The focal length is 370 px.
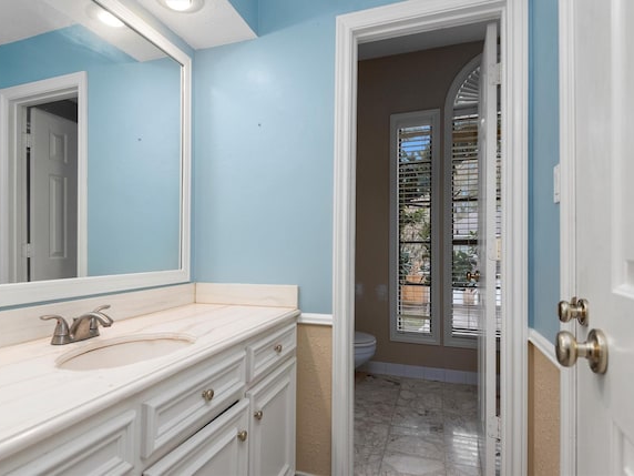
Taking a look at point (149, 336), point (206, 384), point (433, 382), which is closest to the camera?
point (206, 384)

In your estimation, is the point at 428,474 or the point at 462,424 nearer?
the point at 428,474

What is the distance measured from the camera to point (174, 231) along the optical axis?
1807mm

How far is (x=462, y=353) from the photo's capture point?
9.90 ft

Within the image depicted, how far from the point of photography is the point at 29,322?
111 centimetres

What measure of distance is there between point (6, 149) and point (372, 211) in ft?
8.61

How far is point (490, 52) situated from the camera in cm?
165

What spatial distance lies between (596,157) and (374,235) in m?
2.60

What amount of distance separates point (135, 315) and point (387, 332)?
2265mm

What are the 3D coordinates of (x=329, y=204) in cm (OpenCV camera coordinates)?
(6, -15, 169)

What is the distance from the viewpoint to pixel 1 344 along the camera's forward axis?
103cm

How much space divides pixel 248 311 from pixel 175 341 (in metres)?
0.43

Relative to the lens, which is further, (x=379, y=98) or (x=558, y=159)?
(x=379, y=98)

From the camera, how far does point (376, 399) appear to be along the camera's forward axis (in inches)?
105

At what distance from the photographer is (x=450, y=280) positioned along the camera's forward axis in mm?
3062

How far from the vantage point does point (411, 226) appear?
3.19m

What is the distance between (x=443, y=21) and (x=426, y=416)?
7.43 ft

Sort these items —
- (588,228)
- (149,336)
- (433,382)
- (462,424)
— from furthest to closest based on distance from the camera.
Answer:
(433,382)
(462,424)
(149,336)
(588,228)

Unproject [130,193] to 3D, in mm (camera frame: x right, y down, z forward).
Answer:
(-818, -194, 1573)

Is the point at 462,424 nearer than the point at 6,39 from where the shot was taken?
No

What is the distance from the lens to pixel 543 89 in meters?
1.27

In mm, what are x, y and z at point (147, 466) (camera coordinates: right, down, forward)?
(-384, 517, 816)

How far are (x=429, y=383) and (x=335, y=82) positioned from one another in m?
2.45
